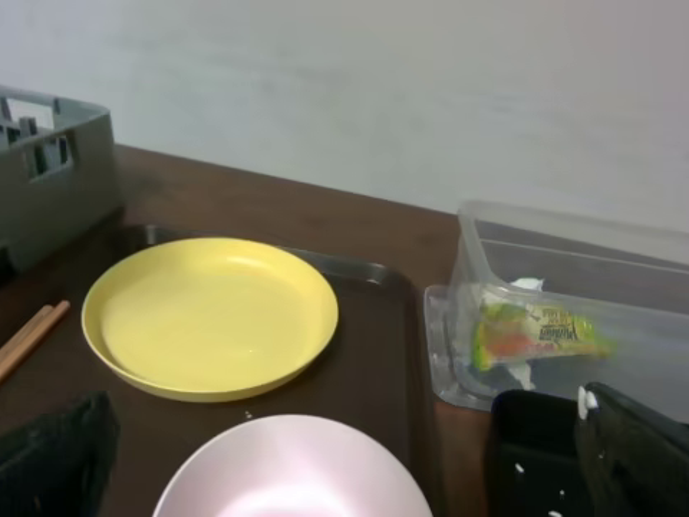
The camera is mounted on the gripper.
Estimate the distance from the camera to pixel <460, 62>. [centimeters] Answer in JSON.
Answer: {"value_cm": 52.6}
Estimate the distance from the camera to pixel <157, 312>. [centimeters] Answer in JSON.
Answer: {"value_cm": 35.5}
Estimate the distance from the camera to pixel <138, 91>. [centimeters] Answer in JSON.
Answer: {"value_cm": 61.2}
Estimate the distance from the camera to pixel <518, 46>. [centimeters] Answer in JSON.
Answer: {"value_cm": 50.7}
Estimate the distance from the camera to pixel <164, 65>. [centimeters] Answer in JSON.
Answer: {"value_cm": 58.9}
Estimate the distance from the camera to pixel <237, 127>. [centimeters] Answer in JSON.
Answer: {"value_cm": 61.1}
